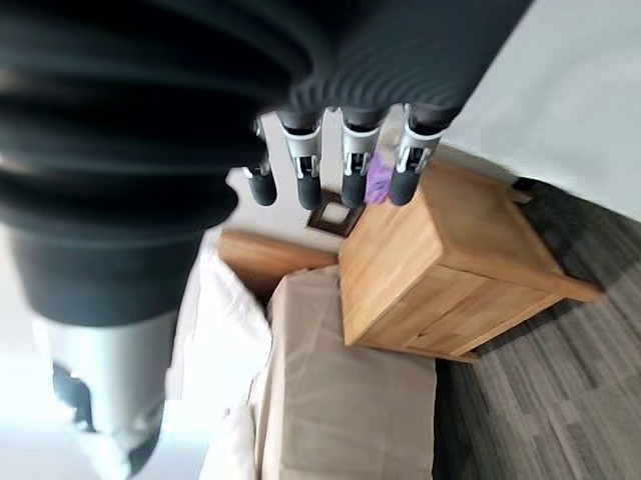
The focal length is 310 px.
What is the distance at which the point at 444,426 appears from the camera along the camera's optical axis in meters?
0.94

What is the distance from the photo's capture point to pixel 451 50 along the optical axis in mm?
65

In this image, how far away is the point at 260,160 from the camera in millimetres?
67

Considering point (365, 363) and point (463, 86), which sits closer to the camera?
point (463, 86)

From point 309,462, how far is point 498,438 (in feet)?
1.64

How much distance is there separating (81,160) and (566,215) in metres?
0.95

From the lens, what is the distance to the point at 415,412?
2.550 ft

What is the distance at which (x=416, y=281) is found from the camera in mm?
581

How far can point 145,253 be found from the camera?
0.188 feet

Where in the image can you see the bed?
(340, 399)

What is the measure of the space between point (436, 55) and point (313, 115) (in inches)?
2.34

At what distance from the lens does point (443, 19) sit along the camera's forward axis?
0.189 feet

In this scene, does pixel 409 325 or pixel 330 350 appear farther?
pixel 330 350

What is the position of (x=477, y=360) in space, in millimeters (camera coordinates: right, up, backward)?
(479, -294, -885)

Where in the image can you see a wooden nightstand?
[450,271]

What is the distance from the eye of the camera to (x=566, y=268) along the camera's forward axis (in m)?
0.72

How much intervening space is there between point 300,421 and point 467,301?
426 millimetres

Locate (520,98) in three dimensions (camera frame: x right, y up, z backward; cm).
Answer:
(15.4, 11.3, -22.8)

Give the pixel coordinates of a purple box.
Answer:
(380, 183)
